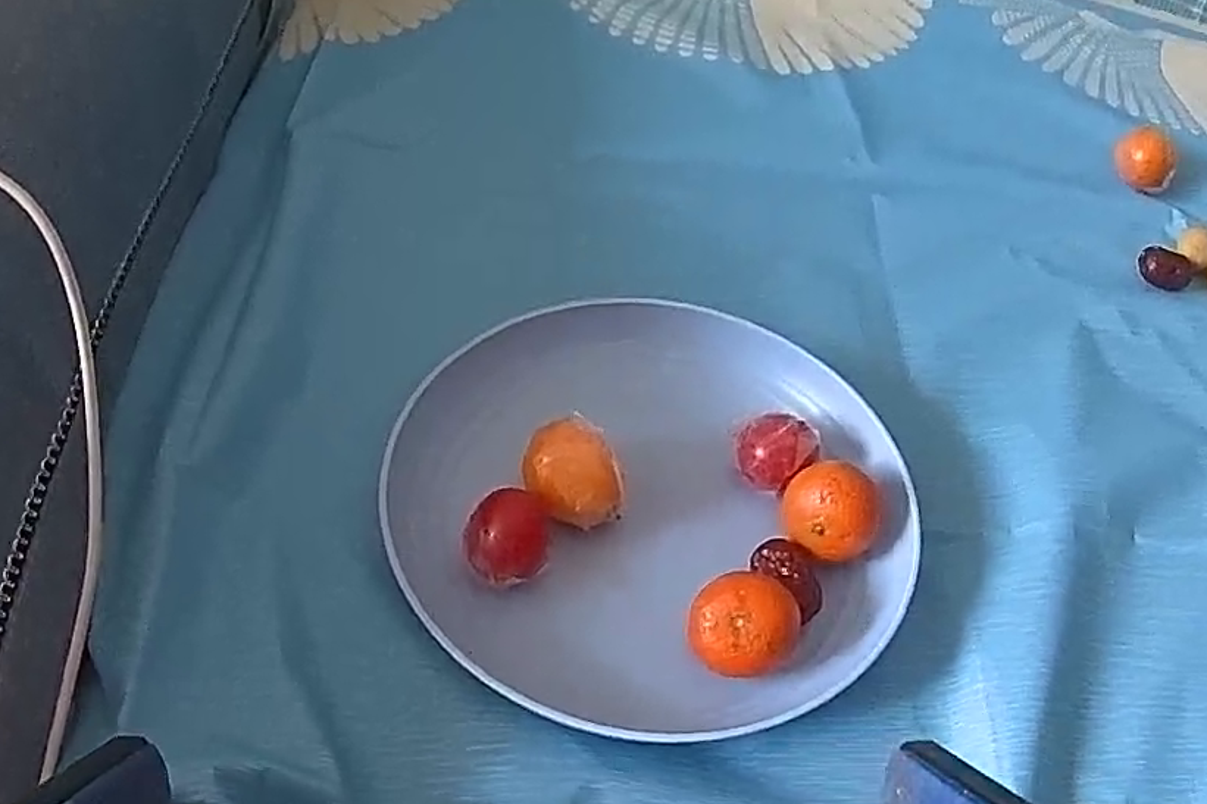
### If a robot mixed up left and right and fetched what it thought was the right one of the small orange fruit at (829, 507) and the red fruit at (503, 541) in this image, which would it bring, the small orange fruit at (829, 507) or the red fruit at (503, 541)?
The red fruit

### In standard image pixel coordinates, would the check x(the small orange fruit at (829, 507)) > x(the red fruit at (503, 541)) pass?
Yes

